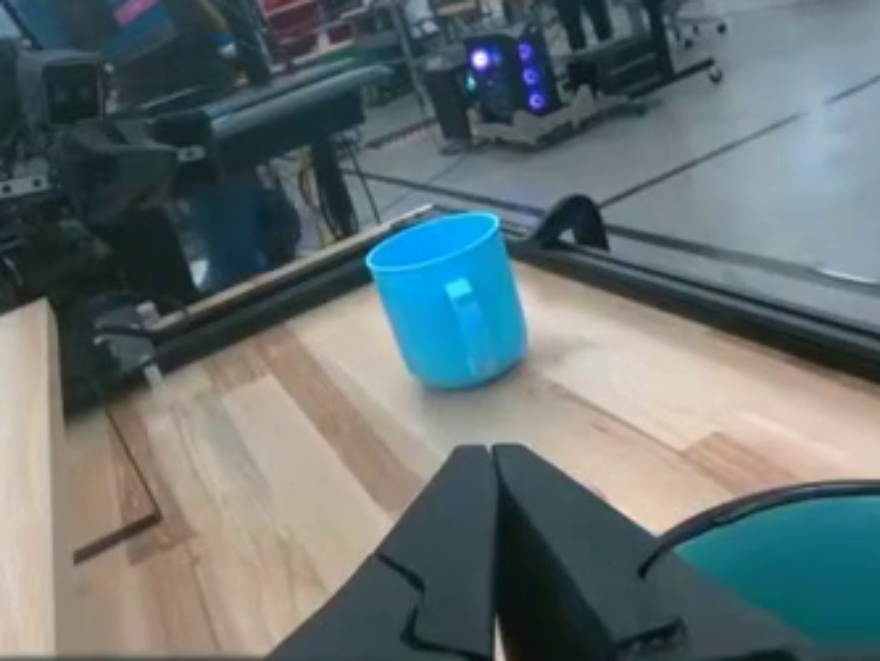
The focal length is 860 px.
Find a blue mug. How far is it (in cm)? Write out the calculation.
Location: (438, 267)
Edge pixels: (391, 323), (514, 282)
Apparent size = sqrt((514 - 391)^2 + (323 - 282)^2) = 130 px
True size ≈ 7.8 cm
Distance from the camera = focal length * true size / apparent size = 860 * 7.8 / 130 = 51.6 cm
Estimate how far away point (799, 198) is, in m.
2.890
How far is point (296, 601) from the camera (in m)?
0.392
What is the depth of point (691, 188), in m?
3.320
